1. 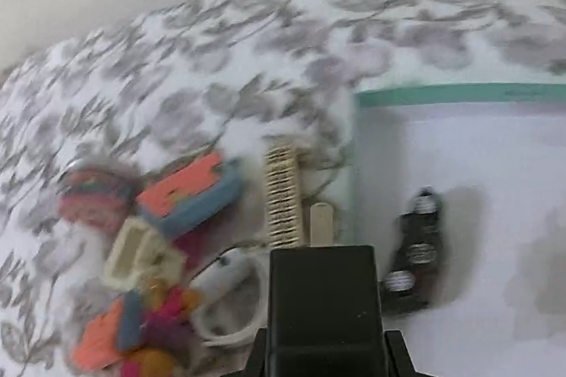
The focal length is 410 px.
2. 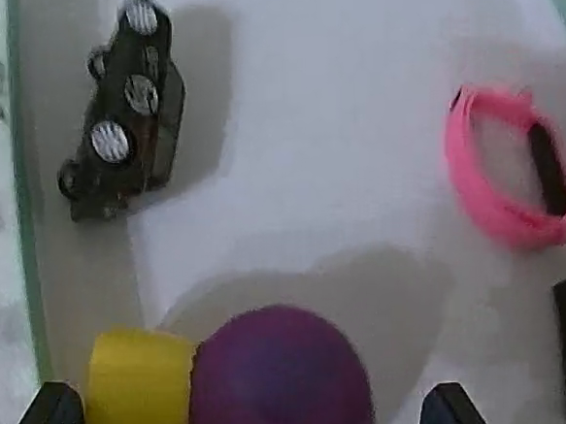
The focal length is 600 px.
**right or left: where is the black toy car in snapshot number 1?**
Right.

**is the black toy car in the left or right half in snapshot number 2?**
Left.

